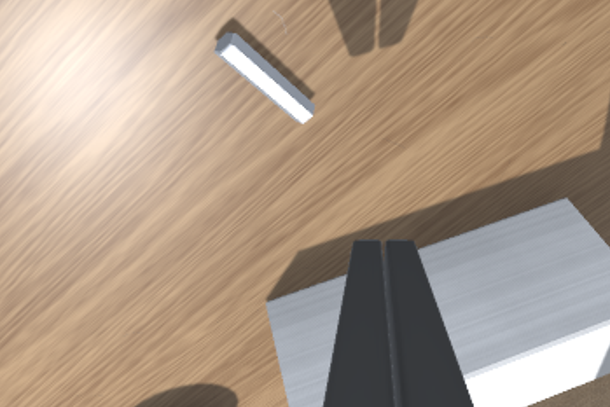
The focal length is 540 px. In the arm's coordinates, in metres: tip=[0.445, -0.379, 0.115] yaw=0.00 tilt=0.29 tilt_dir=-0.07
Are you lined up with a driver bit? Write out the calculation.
Driver bit: pixel (264, 77)
Where the gripper would land: (325, 124)
Gap right in the image ≈ -0.016 m
Gap up in the image ≈ 0.023 m
Image right, in the arm's axes = (cos(yaw), sin(yaw)) = (cos(0.00), sin(0.00)) = (1.000, 0.000)
Image up, in the arm's axes = (-sin(yaw), cos(yaw)) = (0.000, 1.000)
Move = gap right · image right + gap up · image up = -0.016 · (1.000, 0.000) + 0.023 · (0.000, 1.000) = (-0.016, 0.023) m
Goal = tip + move = (0.445, -0.379) + (-0.016, 0.023) = (0.429, -0.356) m
Distance to move = √((-0.016)² + 0.023²) = 0.028 m
Lined up (within 0.02 m)? 0.028 ≥ 0.02, so no
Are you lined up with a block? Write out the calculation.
Block: pixel (499, 311)
Where the gripper would land: (325, 124)
Gap right in the image ≈ 0.051 m
Gap up in the image ≈ -0.065 m
Image right, in the arm's axes = (cos(yaw), sin(yaw)) = (cos(0.00), sin(0.00)) = (1.000, 0.000)
Image up, in the arm's axes = (-sin(yaw), cos(yaw)) = (0.000, 1.000)
Move = gap right · image right + gap up · image up = 0.051 · (1.000, 0.000) + (-0.065) · (0.000, 1.000) = (0.051, -0.065) m
Goal = tip + move = (0.445, -0.379) + (0.051, -0.065) = (0.496, -0.444) m
Distance to move = √(0.051² + (-0.065)²) = 0.083 m
Lined up (within 0.02 m)? 0.083 ≥ 0.02, so no
